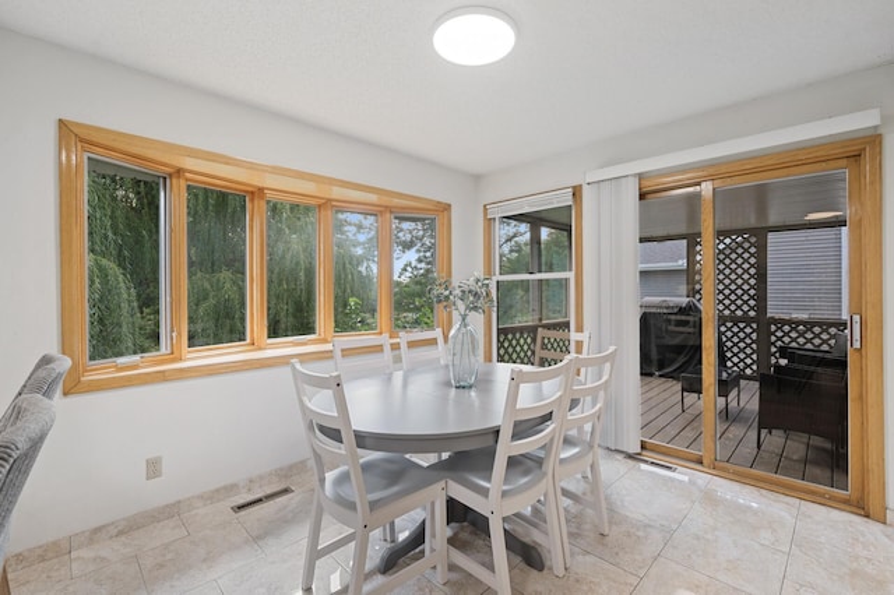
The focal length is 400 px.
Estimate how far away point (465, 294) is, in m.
2.293
